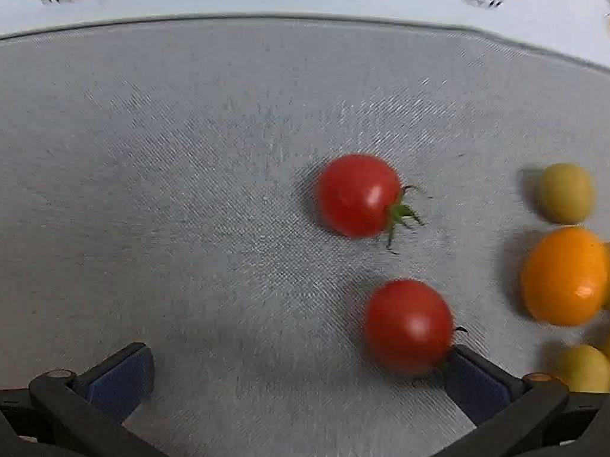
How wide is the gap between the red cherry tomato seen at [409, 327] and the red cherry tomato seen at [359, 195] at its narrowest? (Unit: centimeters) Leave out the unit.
2
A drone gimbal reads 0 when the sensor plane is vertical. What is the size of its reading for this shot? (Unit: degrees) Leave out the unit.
69
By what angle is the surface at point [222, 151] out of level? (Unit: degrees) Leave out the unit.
0
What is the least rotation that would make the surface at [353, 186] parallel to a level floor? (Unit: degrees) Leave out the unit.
27
